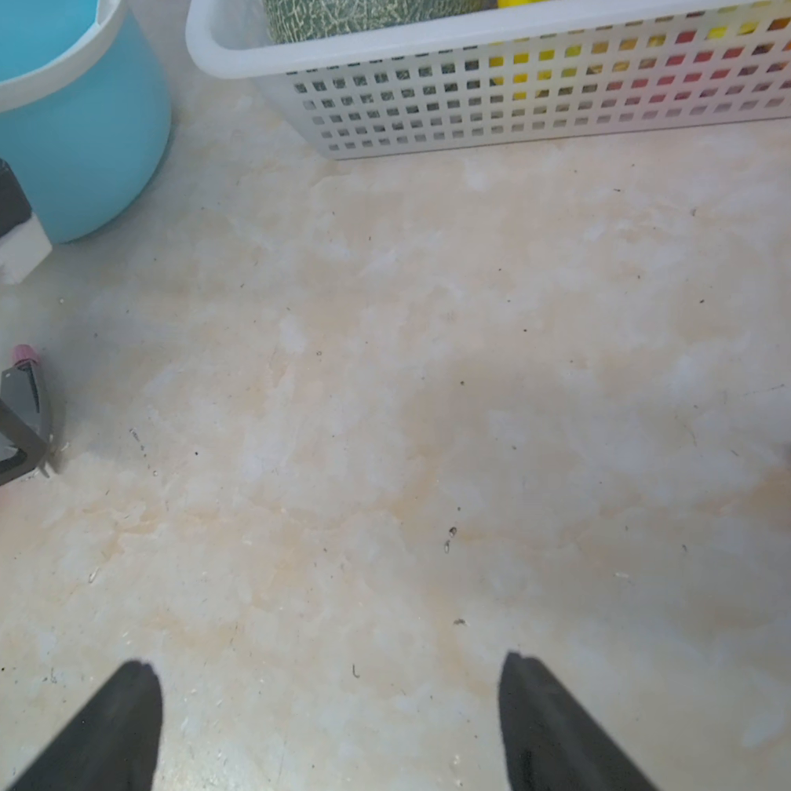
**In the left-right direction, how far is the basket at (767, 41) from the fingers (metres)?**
0.17 metres right to line up with the basket at (767, 41).

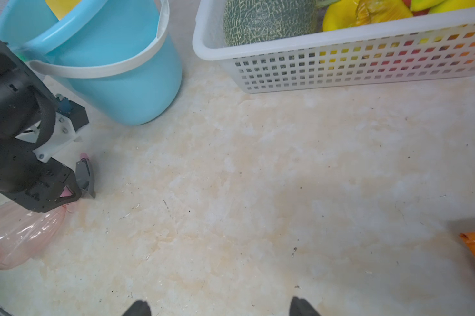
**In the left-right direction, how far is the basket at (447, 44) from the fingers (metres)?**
0.21 metres right to line up with the basket at (447, 44).

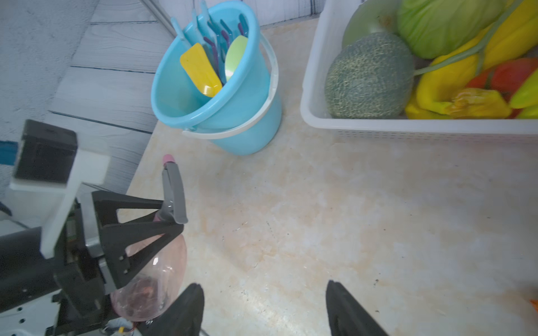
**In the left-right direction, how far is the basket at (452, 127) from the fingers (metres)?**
0.19 metres right to line up with the basket at (452, 127).

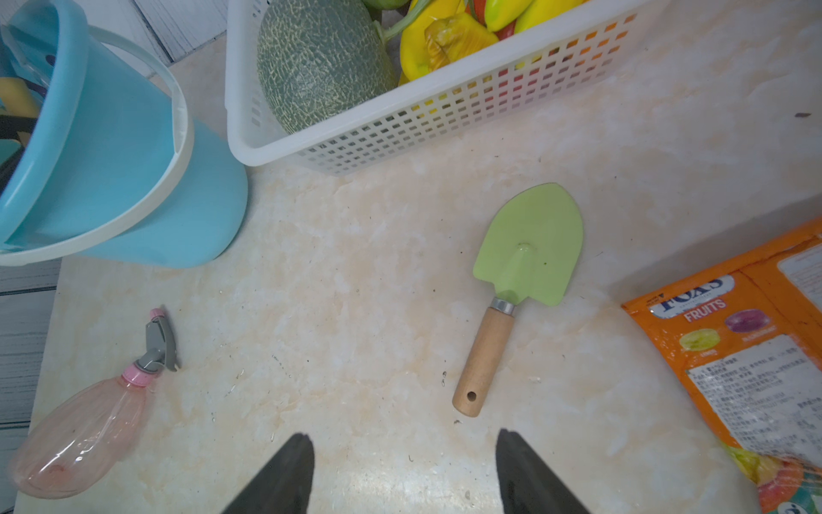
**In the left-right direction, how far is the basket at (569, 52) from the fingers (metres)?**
0.11 metres right to line up with the basket at (569, 52).

